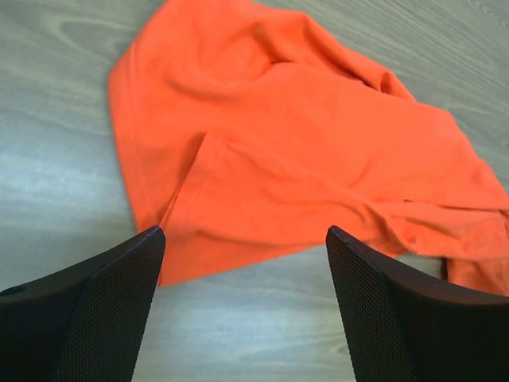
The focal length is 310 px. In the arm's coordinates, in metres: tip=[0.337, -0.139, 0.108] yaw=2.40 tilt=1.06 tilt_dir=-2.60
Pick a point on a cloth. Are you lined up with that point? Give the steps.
Cloth: pixel (262, 134)
Spot straight below the gripper: (196, 232)
Error right in the picture ~ 0.052 m
Error up in the picture ~ 0.078 m
Picture right, in the arm's axes = (cos(yaw), sin(yaw)) = (cos(2.40), sin(2.40)) = (-0.737, 0.675)
Picture up, in the arm's axes = (-sin(yaw), cos(yaw)) = (-0.675, -0.737)
Move = error right * picture right + error up * picture up = 0.052 * (-0.737, 0.675) + 0.078 * (-0.675, -0.737) = (-0.091, -0.022) m
New position = tip + move = (0.337, -0.139) + (-0.091, -0.022) = (0.246, -0.161) m
Distance to move = sqrt((-0.091)**2 + (-0.022)**2) = 0.094 m
Lined up (within 0.02 m)? 0.094 >= 0.02, so no
